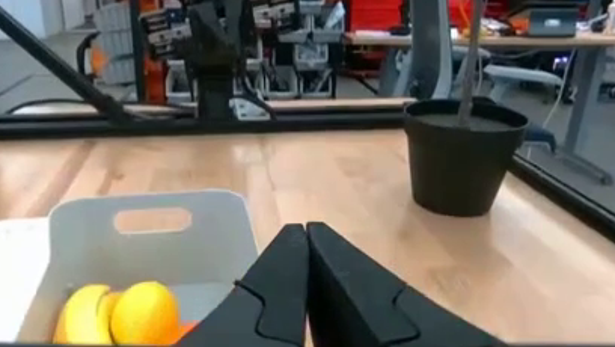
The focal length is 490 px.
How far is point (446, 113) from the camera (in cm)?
56.2
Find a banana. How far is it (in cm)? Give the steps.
Position in the image: (83, 316)
Edges: (61, 311), (109, 318)
Size in the image = √((109 - 61)² + (318 - 311)²) = 49 px
Physical size ≈ 3.1 cm
Distance = focal length × physical size / size in the image = 490 × 3.1 / 49 = 31.0 cm
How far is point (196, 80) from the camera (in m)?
0.736
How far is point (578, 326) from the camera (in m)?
0.363
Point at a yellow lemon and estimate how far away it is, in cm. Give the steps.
Position in the image: (143, 323)
Edges: (112, 313), (177, 313)
Size in the image = 177 - 112 = 65 px
Physical size ≈ 4.1 cm
Distance = focal length × physical size / size in the image = 490 × 4.1 / 65 = 30.9 cm
